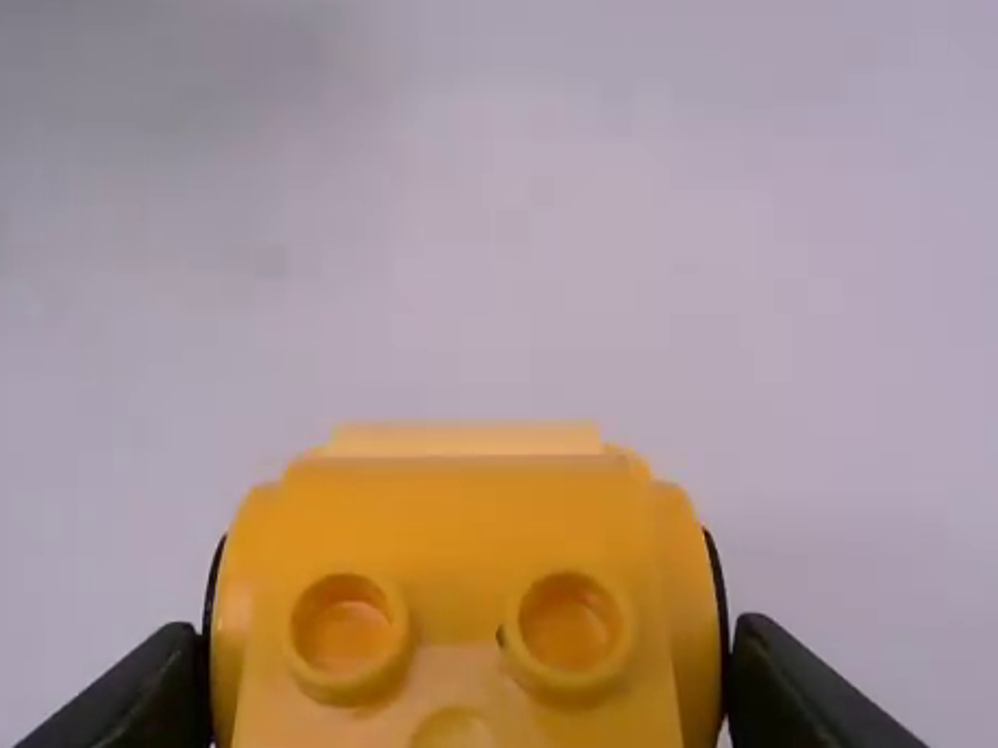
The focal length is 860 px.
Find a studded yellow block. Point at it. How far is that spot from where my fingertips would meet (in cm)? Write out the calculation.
Where the fingertips would meet: at (469, 670), depth ≈ 9.5 cm
Studded yellow block: at (468, 646), depth ≈ 6.6 cm
Forward = object depth - fingertip depth = 6.6 - 9.5 = -2.9 cm
Right of the fingertips ≈ 0.0 cm
Down from the fingertips ≈ -1.2 cm
Straight-line distance = √(forward² + right² + down²) = √((-2.9)² + 0.0² + (-1.2)²) = 3.1 cm
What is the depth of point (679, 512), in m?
0.08
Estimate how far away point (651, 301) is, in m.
0.21
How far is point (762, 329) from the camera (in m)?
0.20
